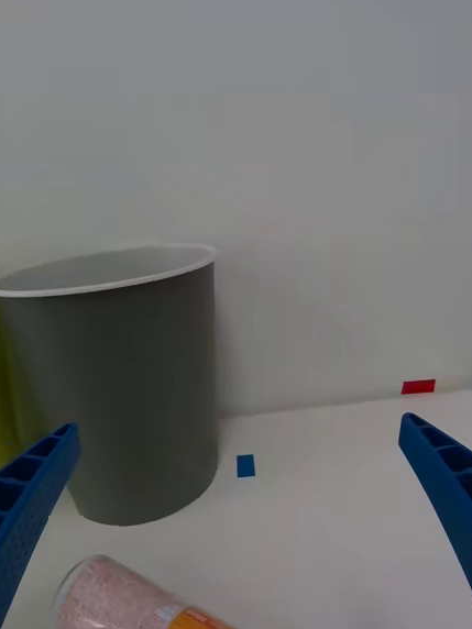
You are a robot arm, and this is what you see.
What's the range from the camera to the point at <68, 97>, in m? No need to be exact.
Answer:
The camera is 0.42 meters from the point at <68, 97>.
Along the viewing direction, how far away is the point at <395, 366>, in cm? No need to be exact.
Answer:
Approximately 56 centimeters.
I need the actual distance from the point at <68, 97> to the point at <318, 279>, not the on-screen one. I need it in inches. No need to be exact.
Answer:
The distance is about 13 inches.
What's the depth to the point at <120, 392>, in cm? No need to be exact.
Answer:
That's 35 centimeters.
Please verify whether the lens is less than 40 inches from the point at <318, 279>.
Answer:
yes
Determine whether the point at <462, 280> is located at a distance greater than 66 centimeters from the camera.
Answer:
no
